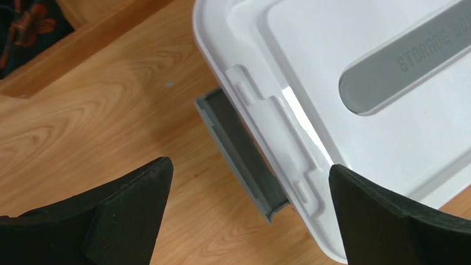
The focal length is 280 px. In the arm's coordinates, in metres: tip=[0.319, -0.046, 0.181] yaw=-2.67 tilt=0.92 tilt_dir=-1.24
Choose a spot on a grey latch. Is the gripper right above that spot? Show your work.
Grey latch: pixel (238, 150)
Where the gripper would land: (238, 161)
Gap right in the picture ≈ 0.001 m
Gap up in the picture ≈ 0.008 m
Picture right, in the arm's axes = (cos(yaw), sin(yaw)) = (cos(-2.67), sin(-2.67)) = (-0.891, -0.454)
Picture up, in the arm's axes = (-sin(yaw), cos(yaw)) = (0.454, -0.891)
Move = gap right * picture right + gap up * picture up = 0.001 * (-0.891, -0.454) + 0.008 * (0.454, -0.891) = (0.003, -0.008) m
Goal = tip + move = (0.319, -0.046) + (0.003, -0.008) = (0.322, -0.054) m
Distance to move = sqrt(0.003^2 + (-0.008)^2) = 0.009 m
Lined up (within 0.02 m)? 0.009 < 0.02, so yes
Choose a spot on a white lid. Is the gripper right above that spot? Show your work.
White lid: pixel (295, 32)
Where the gripper would land: (238, 161)
Gap right in the picture ≈ 0.031 m
Gap up in the picture ≈ 0.082 m
Picture right, in the arm's axes = (cos(yaw), sin(yaw)) = (cos(-2.67), sin(-2.67)) = (-0.891, -0.454)
Picture up, in the arm's axes = (-sin(yaw), cos(yaw)) = (0.454, -0.891)
Move = gap right * picture right + gap up * picture up = 0.031 * (-0.891, -0.454) + 0.082 * (0.454, -0.891) = (0.010, -0.087) m
Goal = tip + move = (0.319, -0.046) + (0.010, -0.087) = (0.329, -0.133) m
Distance to move = sqrt(0.010^2 + (-0.087)^2) = 0.088 m
Lined up (within 0.02 m)? 0.088 >= 0.02, so no
